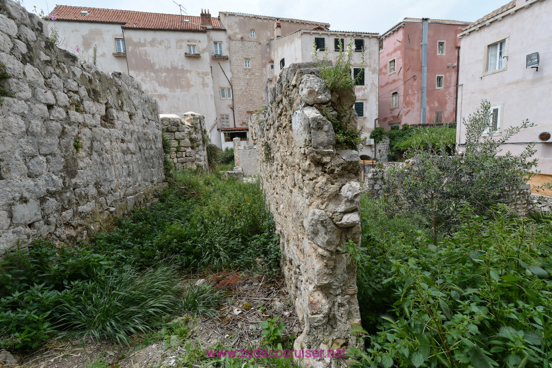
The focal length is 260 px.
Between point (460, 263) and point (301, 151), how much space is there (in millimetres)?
1597

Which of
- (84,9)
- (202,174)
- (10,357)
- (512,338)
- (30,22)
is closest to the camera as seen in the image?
(512,338)

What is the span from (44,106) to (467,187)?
679cm

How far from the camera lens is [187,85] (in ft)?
68.4

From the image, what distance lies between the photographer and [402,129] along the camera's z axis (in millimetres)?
19500

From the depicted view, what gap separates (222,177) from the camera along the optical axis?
9258mm

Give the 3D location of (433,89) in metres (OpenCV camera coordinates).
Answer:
(12.72, -7.61, 20.66)

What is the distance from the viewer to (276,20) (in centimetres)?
2270

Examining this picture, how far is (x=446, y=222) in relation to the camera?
4.86 meters

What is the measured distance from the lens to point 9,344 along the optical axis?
6.78 feet

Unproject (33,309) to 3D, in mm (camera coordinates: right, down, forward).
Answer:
(-2250, 1161, 2377)

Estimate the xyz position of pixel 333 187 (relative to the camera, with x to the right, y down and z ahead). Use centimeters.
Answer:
(48, 3, 212)

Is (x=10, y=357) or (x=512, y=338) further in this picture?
(x=10, y=357)

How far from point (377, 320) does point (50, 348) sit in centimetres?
291

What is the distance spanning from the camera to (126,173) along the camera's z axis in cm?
500

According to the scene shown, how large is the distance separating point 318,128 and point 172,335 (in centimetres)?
249

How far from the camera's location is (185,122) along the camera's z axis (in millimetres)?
8812

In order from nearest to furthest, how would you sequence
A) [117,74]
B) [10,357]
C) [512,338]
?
[512,338] → [10,357] → [117,74]

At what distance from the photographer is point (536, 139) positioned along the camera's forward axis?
30.4ft

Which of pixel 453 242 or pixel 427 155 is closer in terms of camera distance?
pixel 453 242

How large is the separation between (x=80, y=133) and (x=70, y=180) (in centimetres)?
75

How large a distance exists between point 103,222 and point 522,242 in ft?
16.9

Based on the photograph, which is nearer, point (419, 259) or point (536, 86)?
point (419, 259)
